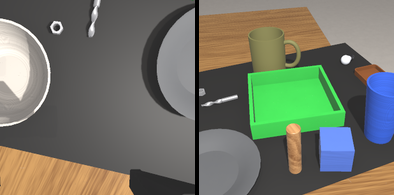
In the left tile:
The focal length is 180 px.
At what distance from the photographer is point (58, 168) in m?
0.282

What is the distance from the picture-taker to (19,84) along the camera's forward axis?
0.832ft

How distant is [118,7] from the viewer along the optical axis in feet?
0.870

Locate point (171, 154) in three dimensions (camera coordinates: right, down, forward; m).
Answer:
(0.113, 0.090, 0.303)

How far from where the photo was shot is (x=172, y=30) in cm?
26.0

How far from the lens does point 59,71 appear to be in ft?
0.865

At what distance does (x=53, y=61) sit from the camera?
26.1 cm

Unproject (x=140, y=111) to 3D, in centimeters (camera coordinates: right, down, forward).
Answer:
(6.3, 2.3, 28.8)

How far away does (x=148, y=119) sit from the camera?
29.1cm

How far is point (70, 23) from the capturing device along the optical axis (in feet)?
0.847

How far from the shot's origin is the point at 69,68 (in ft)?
0.870
